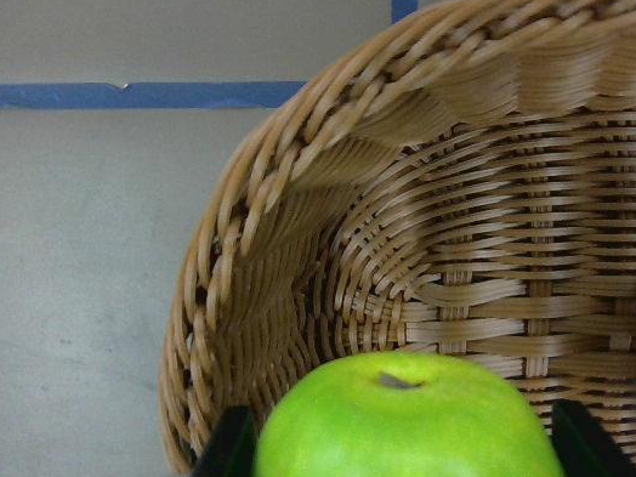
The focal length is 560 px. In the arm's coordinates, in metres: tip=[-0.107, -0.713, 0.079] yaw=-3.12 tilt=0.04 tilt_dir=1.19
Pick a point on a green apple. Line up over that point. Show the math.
Green apple: at (389, 431)
Going straight down, the gripper lands at: (399, 422)
Error right in the picture ≈ -0.004 m
Error up in the picture ≈ 0.013 m
Picture right, in the arm's axes = (cos(yaw), sin(yaw)) = (cos(-3.12), sin(-3.12)) = (-1.000, -0.022)
Picture up, in the arm's axes = (-sin(yaw), cos(yaw)) = (0.022, -1.000)
Move = error right * picture right + error up * picture up = -0.004 * (-1.000, -0.022) + 0.013 * (0.022, -1.000) = (0.004, -0.013) m
Target = tip + move = (-0.107, -0.713) + (0.004, -0.013) = (-0.103, -0.726) m
Length of the move = sqrt(0.004^2 + (-0.013)^2) = 0.014 m
Lined up before moving (within 0.02 m)? 0.014 < 0.02, so yes
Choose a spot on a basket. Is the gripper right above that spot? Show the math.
Basket: at (494, 189)
Going straight down, the gripper lands at: (399, 422)
Error right in the picture ≈ 0.038 m
Error up in the picture ≈ 0.060 m
Picture right, in the arm's axes = (cos(yaw), sin(yaw)) = (cos(-3.12), sin(-3.12)) = (-1.000, -0.022)
Picture up, in the arm's axes = (-sin(yaw), cos(yaw)) = (0.022, -1.000)
Move = error right * picture right + error up * picture up = 0.038 * (-1.000, -0.022) + 0.060 * (0.022, -1.000) = (-0.037, -0.061) m
Target = tip + move = (-0.107, -0.713) + (-0.037, -0.061) = (-0.144, -0.774) m
Length of the move = sqrt((-0.037)^2 + (-0.061)^2) = 0.071 m
Lined up (within 0.02 m)? 0.071 >= 0.02, so no
